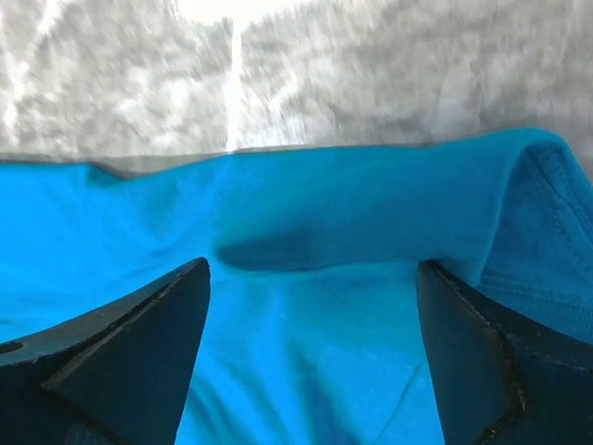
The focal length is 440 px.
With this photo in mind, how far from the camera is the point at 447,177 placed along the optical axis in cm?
12.4

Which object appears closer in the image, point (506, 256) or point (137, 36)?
point (506, 256)

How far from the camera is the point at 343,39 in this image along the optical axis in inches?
4.86

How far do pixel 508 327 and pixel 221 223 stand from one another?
112 millimetres

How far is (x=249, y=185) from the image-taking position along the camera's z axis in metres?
0.159

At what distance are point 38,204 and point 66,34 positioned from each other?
0.083m

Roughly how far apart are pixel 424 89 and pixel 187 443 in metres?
0.221

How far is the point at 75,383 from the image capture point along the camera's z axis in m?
0.074

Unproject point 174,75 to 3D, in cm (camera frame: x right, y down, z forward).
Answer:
(-4.2, -5.0, 15.3)

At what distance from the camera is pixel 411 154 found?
0.419 feet

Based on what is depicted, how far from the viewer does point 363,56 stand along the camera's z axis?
123 millimetres

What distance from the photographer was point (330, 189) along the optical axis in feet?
0.471

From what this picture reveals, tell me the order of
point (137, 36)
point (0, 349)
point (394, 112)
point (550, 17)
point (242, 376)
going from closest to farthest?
point (0, 349) → point (550, 17) → point (394, 112) → point (137, 36) → point (242, 376)

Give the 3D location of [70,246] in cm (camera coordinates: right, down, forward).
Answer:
(-10.6, 1.1, 21.3)

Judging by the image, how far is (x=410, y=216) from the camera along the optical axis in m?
0.134

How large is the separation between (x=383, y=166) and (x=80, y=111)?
0.125m

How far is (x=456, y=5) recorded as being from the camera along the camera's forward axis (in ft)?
0.352

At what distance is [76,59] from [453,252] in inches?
5.95

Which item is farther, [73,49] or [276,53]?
[73,49]

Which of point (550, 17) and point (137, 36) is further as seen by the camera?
point (137, 36)

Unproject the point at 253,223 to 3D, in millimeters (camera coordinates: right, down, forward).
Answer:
(-15, 0, 161)

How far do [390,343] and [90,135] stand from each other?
0.145 m

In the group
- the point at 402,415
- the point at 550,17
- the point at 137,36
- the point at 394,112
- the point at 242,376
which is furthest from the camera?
the point at 242,376
